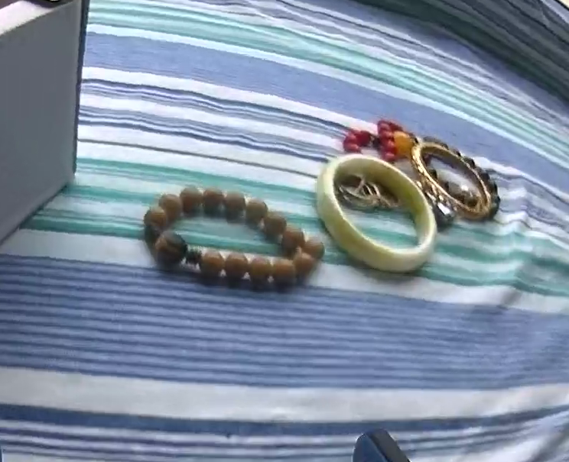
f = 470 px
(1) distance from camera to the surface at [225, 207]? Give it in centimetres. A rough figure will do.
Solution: 22 cm.
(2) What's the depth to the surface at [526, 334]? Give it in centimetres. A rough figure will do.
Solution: 26 cm.
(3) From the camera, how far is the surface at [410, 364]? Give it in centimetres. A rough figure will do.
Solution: 21 cm.
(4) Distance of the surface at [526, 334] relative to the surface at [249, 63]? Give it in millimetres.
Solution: 256 mm.
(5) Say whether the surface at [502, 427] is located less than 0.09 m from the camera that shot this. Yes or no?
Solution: No.
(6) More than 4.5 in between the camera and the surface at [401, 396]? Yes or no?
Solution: Yes.
